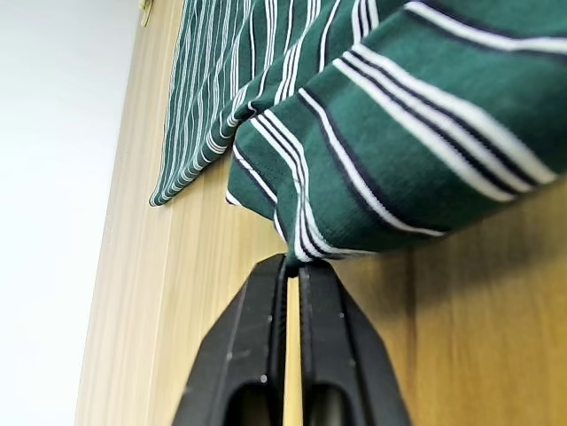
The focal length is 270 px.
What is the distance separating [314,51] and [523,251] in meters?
0.10

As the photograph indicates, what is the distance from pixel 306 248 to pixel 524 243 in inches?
2.45

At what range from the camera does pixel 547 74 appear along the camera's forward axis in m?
0.05

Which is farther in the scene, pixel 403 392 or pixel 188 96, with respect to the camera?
pixel 188 96

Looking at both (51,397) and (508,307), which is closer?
(508,307)

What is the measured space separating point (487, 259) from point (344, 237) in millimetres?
46

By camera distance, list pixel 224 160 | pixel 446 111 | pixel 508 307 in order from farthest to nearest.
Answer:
pixel 224 160, pixel 508 307, pixel 446 111

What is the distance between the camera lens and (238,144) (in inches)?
4.68

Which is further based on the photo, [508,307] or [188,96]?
[188,96]

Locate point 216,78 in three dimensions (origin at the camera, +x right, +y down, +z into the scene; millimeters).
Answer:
(-63, -128, 229)

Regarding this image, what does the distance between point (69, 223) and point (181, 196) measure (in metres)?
0.45

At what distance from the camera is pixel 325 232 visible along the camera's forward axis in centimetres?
7.6

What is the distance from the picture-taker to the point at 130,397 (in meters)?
0.30

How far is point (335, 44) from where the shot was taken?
0.345ft

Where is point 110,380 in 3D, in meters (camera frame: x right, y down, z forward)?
(-0.253, 0.213, 0.377)

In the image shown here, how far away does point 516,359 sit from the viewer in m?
0.07

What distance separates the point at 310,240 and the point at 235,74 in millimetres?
169

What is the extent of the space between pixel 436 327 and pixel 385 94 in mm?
74

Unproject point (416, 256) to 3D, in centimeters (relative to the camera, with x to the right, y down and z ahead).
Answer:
(4.5, 1.0, 9.6)

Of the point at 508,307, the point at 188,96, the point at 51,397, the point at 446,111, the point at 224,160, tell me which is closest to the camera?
the point at 446,111

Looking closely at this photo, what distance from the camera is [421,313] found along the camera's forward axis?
92 millimetres

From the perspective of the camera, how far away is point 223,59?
22.3 centimetres

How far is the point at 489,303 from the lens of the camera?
0.08 m
